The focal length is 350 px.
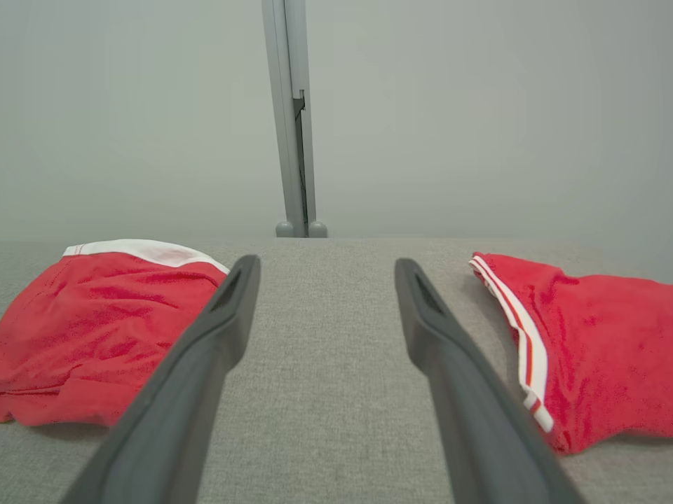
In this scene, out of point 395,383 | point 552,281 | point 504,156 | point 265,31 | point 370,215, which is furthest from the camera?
point 370,215

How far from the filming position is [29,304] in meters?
0.246

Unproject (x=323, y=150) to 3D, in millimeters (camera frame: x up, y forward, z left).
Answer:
(190, 637, 25)

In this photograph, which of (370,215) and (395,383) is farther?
(370,215)

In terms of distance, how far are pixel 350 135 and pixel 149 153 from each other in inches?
15.59

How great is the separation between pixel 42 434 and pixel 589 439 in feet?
1.075

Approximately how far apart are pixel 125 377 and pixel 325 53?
545mm

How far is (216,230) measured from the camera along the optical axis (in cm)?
73.7

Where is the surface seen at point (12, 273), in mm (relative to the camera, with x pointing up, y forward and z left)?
(-24, 370, 367)

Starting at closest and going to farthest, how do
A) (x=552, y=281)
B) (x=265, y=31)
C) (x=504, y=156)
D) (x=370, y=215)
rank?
(x=552, y=281), (x=265, y=31), (x=504, y=156), (x=370, y=215)

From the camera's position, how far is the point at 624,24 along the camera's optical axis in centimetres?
49.0

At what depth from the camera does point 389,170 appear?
25.39 inches

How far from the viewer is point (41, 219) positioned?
0.763 m

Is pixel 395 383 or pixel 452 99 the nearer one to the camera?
pixel 395 383

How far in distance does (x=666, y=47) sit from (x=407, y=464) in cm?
70.7

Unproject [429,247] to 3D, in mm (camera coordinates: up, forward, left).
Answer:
(6, 405, -109)

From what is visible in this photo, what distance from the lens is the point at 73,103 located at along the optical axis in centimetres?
62.0

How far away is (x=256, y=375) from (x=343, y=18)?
537mm

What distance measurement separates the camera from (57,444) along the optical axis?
199 mm

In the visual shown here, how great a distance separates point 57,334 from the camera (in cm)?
22.2

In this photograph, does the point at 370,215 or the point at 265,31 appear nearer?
the point at 265,31

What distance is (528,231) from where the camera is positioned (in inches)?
26.93

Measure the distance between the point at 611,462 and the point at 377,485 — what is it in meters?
0.134
